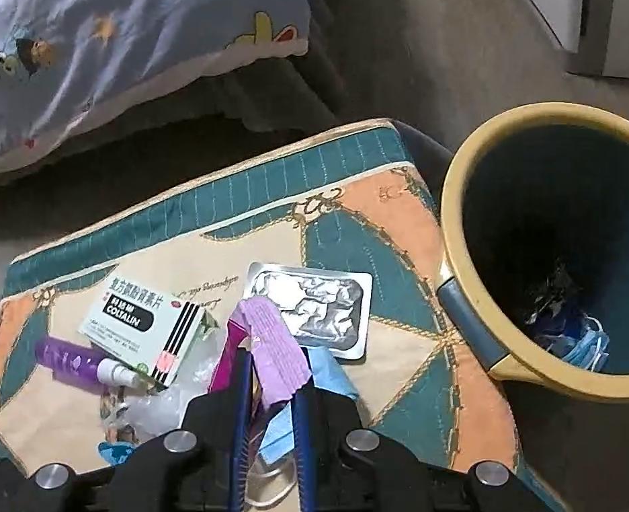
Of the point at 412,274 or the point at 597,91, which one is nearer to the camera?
the point at 412,274

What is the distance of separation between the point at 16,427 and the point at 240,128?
68.5 centimetres

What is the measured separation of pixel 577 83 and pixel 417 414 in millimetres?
777

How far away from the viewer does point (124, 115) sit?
61.9cm

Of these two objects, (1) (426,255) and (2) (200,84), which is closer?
(1) (426,255)

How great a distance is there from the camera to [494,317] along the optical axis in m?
0.244

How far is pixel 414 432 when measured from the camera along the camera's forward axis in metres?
0.251

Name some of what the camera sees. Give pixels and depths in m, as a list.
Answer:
- bin (578, 375): 0.210 m
- foil blister sheet (310, 307): 0.300 m

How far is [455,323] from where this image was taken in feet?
0.883

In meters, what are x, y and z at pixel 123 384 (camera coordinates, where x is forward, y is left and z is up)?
(0.312, 0.160, -0.109)

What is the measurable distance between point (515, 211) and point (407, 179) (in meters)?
0.138

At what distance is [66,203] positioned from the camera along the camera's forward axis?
2.872ft

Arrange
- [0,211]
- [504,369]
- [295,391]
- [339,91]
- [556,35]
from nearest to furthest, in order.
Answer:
[295,391]
[504,369]
[339,91]
[556,35]
[0,211]

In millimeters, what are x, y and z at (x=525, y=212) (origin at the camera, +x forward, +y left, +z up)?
(400, -226, 47)

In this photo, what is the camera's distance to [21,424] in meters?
0.325

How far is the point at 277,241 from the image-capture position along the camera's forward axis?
0.360m

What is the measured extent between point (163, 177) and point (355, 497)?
83.2cm

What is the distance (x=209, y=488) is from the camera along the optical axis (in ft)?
0.216
